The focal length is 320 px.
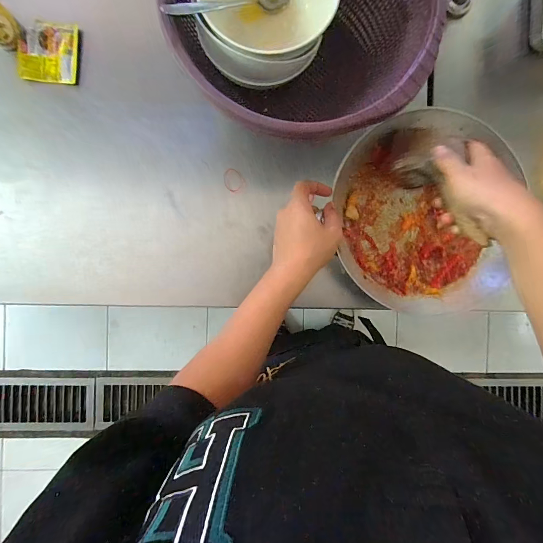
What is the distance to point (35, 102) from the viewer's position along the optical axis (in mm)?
471

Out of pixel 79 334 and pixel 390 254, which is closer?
pixel 390 254

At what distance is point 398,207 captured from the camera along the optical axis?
494 mm

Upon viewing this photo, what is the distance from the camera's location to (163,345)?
127.6 centimetres

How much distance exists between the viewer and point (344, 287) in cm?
48.8

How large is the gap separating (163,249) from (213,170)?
141 mm

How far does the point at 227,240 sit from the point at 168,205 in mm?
101

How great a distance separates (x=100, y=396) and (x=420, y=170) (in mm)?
1339

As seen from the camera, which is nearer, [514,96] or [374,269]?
[374,269]

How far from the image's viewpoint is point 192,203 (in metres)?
0.482

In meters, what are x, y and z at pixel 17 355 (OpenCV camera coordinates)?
(-0.992, 0.328, 1.252)

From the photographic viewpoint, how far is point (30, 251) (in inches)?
18.56

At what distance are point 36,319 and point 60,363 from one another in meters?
0.201

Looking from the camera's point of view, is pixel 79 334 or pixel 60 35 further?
pixel 79 334

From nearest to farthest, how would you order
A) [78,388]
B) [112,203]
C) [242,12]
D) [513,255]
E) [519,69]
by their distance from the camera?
1. [513,255]
2. [242,12]
3. [112,203]
4. [519,69]
5. [78,388]

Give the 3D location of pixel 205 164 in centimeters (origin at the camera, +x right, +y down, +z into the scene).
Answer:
(-10.1, -16.2, 48.6)

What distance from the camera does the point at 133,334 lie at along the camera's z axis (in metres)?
1.258

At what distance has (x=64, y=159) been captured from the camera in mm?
478

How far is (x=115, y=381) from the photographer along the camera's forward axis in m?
1.264

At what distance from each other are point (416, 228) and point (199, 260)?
13.29 inches

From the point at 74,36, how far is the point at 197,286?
15.73 inches

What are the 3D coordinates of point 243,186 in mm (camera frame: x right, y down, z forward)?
(-43, -129, 486)

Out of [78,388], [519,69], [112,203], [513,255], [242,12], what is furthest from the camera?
[78,388]
